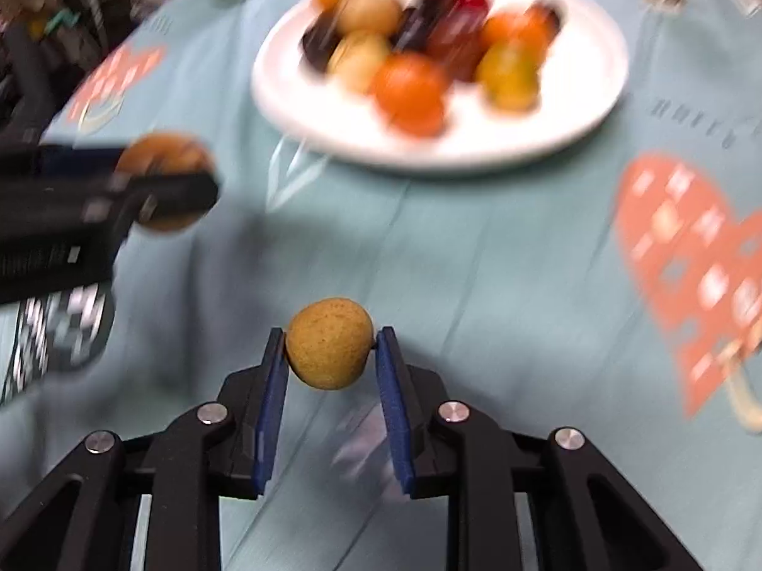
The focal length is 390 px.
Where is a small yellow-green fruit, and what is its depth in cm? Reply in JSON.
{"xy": [330, 337], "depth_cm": 10.7}
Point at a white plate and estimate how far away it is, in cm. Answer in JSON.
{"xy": [585, 70], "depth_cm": 19.8}
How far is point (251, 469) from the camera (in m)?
0.06
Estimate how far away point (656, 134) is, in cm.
17.3
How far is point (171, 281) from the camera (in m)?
0.21
